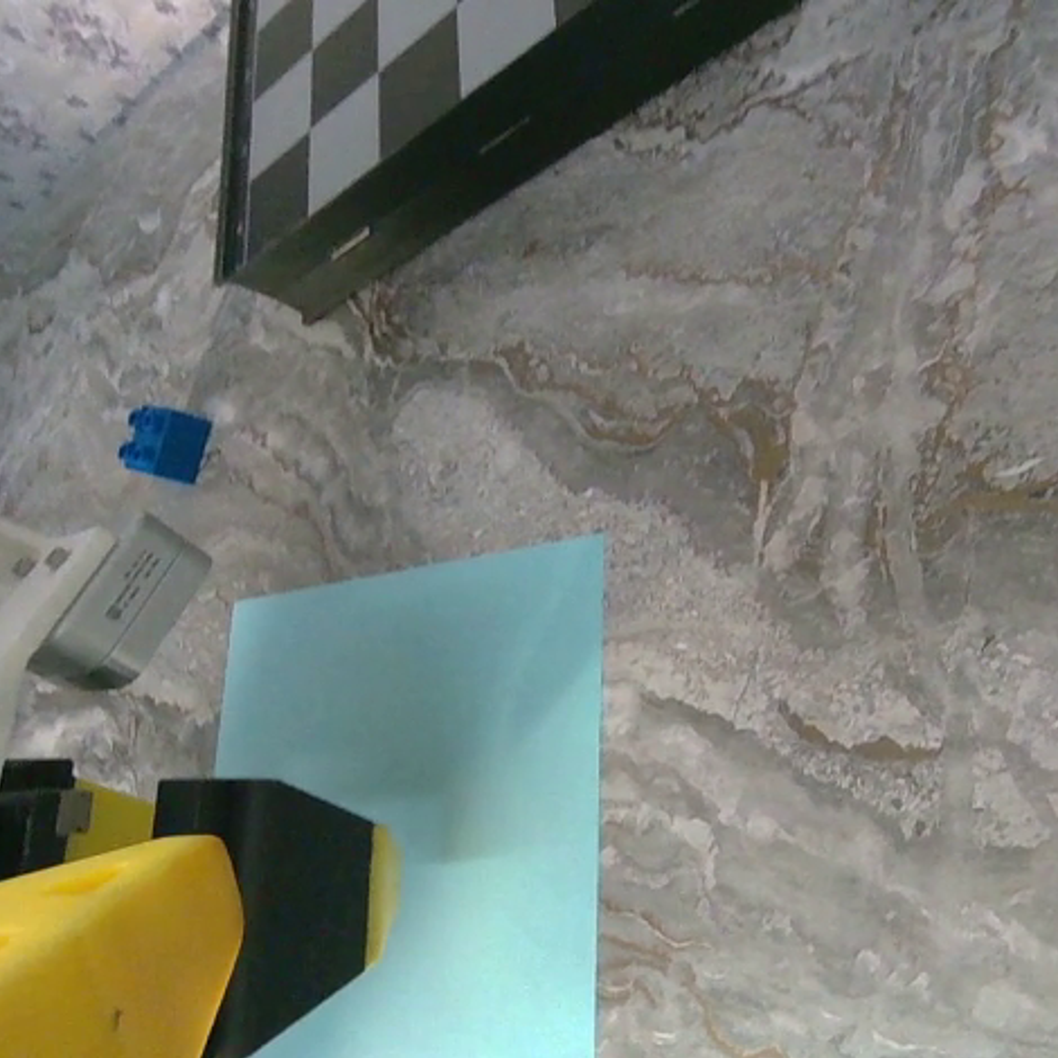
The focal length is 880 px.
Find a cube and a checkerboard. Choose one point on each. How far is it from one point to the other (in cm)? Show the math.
Cube: at (165, 442), depth ≈ 39.5 cm
Checkerboard: at (435, 115), depth ≈ 28.0 cm
Gap across the image ≈ 17.7 cm
Depth gap = 39.5 - 28.0 = 11.5 cm
Total distance = √(gap across the image² + depth gap²) = √(17.7² + 11.5²) = 21.1 cm
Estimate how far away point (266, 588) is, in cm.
35.4
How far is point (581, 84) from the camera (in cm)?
27.2
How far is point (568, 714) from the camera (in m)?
0.25
